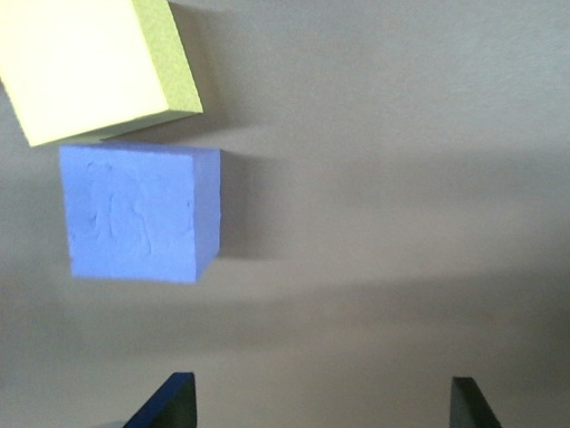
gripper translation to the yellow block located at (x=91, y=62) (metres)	left 0.099, then up 0.133, then forward 0.028
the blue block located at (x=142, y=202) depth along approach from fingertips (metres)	0.039
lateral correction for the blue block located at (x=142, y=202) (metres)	left 0.085
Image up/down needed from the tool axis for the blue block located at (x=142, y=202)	up
